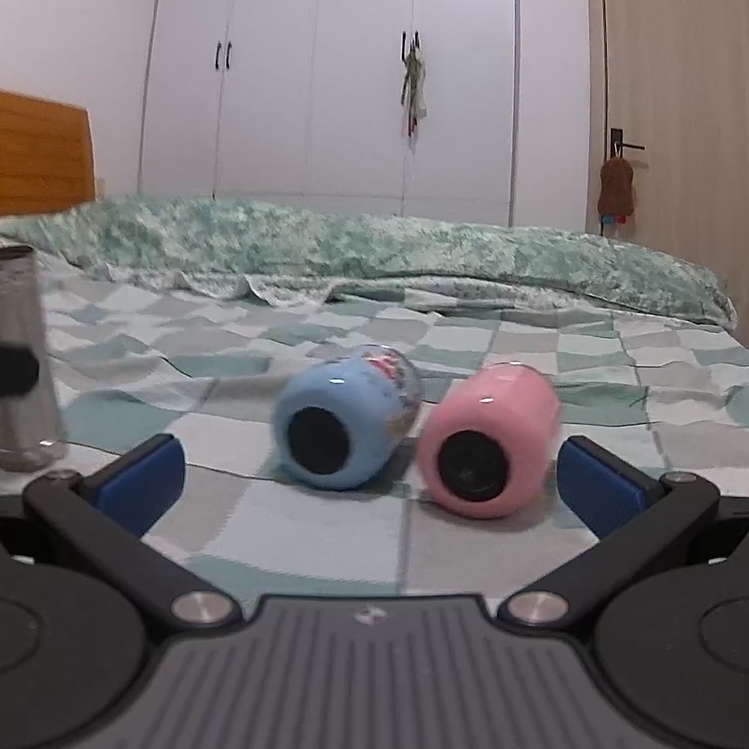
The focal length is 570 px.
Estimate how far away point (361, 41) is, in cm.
220.4
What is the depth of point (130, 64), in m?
2.325
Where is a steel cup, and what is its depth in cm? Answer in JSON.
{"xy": [21, 422], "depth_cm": 32.1}
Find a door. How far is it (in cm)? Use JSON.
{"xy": [686, 120], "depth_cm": 195.2}
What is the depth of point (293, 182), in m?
2.344
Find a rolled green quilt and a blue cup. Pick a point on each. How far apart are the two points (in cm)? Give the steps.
Rolled green quilt: at (371, 243), depth ≈ 115.2 cm
Blue cup: at (343, 415), depth ≈ 33.8 cm
Offset in the image plane ≈ 19.0 cm
Depth offset = 115.2 - 33.8 = 81.4 cm
Total distance = sqrt(offset in the image plane^2 + depth offset^2) = sqrt(19.0^2 + 81.4^2) = 83.6 cm
